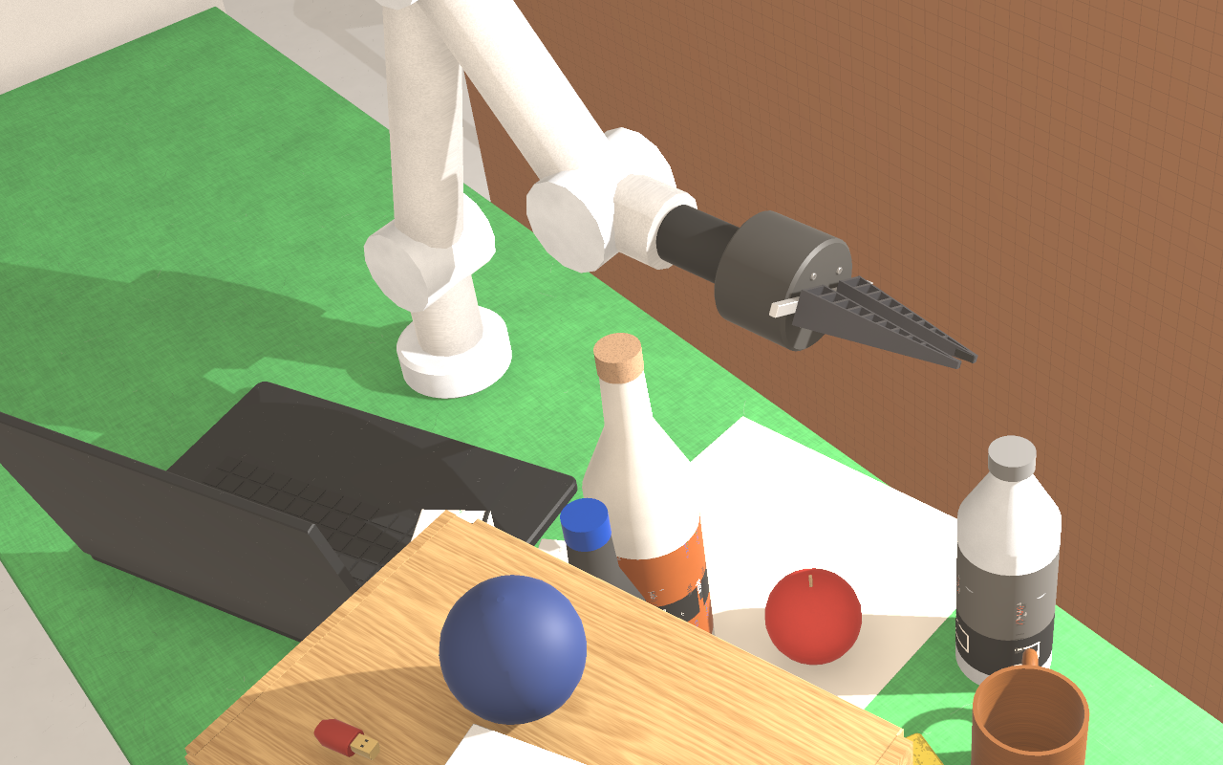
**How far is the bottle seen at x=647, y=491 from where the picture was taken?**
105 cm

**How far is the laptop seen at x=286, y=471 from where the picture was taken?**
140 cm

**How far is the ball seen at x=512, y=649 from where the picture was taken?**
76 cm

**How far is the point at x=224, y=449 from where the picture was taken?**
144 cm

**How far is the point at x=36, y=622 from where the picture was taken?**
222 cm

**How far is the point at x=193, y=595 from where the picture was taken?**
130 cm

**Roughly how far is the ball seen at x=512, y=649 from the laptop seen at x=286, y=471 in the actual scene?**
69 cm

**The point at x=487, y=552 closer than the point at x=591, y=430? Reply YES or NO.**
YES

